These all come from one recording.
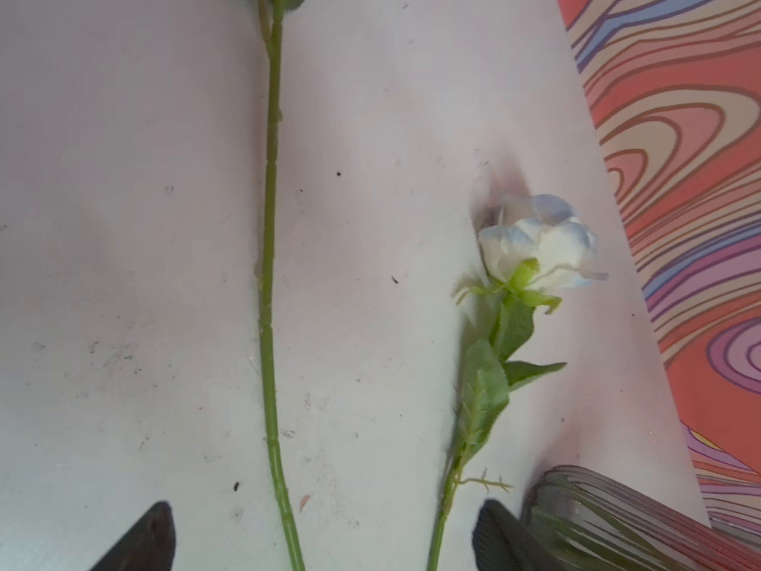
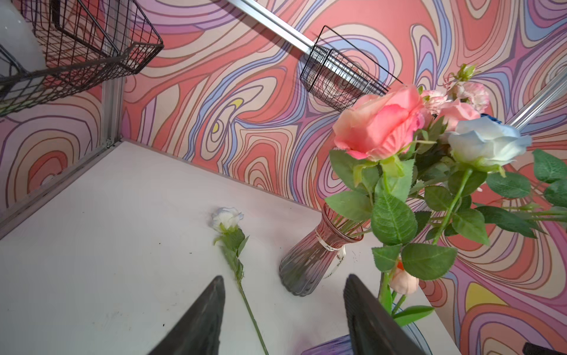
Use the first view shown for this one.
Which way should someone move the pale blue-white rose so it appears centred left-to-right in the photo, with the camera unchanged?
left

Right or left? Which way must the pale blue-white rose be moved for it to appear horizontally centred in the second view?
left

